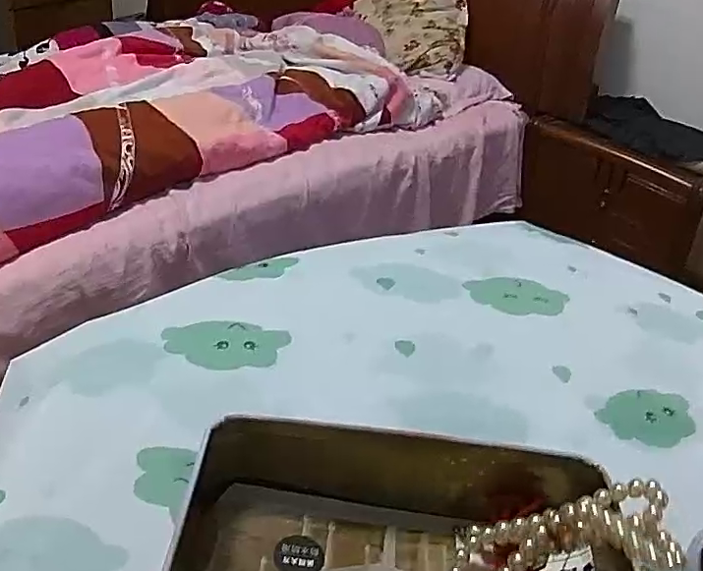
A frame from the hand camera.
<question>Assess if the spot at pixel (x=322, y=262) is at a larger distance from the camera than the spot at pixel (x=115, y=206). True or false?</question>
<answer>false</answer>
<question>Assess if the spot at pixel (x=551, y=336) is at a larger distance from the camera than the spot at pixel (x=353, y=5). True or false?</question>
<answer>false</answer>
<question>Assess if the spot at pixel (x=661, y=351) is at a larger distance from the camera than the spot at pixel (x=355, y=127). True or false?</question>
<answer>false</answer>
